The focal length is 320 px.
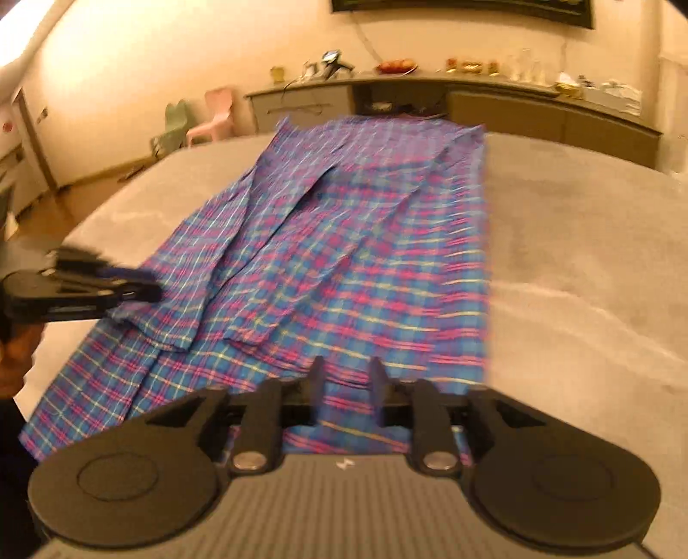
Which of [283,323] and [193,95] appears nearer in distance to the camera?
[283,323]

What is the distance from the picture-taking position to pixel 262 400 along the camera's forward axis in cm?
8.0

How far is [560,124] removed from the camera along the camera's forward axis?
105.3 centimetres

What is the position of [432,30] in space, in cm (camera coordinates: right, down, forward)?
(43.6, -138.5, 119.7)

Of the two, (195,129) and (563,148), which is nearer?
(563,148)

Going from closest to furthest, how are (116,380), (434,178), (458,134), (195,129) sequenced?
(116,380) → (434,178) → (458,134) → (195,129)

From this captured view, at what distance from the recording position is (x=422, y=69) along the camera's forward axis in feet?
4.544

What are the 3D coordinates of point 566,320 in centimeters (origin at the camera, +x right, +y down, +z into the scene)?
(15.7, 1.8, 19.2)

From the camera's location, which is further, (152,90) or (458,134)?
(152,90)

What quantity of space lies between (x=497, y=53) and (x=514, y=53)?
9.8cm

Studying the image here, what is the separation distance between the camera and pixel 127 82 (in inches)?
70.07

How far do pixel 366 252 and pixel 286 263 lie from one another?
2.56 inches

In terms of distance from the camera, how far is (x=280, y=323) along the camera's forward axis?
21.2 cm

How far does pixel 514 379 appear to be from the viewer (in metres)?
0.170

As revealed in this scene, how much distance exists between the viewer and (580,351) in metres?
0.173

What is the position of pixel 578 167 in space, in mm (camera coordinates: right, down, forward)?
(361, -202, 376)

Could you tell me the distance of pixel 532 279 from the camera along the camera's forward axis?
22.5 centimetres

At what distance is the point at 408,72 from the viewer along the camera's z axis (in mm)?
1314

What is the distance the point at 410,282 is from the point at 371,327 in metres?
0.048

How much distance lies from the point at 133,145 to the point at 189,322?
10.212ft

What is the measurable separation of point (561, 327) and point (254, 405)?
0.679 feet

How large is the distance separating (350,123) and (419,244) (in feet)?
1.289

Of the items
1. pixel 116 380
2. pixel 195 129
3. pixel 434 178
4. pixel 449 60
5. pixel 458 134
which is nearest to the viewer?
pixel 116 380
